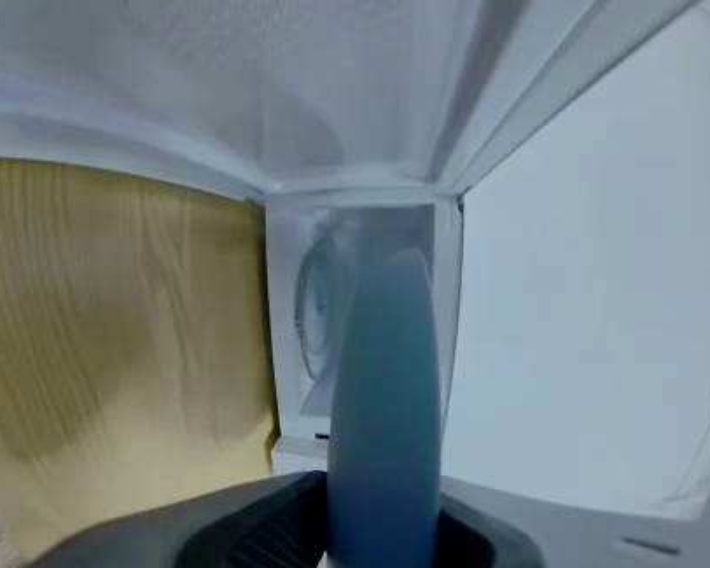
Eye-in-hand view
What's the range from the camera to point (312, 215)?
Roughly 11.7in from the viewpoint.
What's the range from the camera to point (537, 287)?
Roughly 21.0in from the viewpoint.
What's the range from the camera to point (523, 294)?
Roughly 21.3in from the viewpoint.
What's the range from the camera to point (151, 252)?
Roughly 6.7in from the viewpoint.
What's the range from the camera to point (411, 519)?
Roughly 2.2in from the viewpoint.
